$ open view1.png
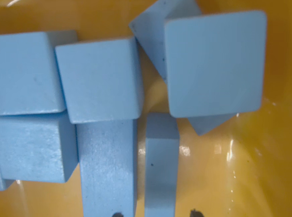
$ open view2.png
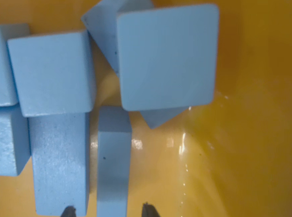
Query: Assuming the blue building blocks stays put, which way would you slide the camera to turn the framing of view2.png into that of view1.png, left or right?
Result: left
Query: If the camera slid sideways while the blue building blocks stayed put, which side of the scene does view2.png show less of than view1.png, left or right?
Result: left
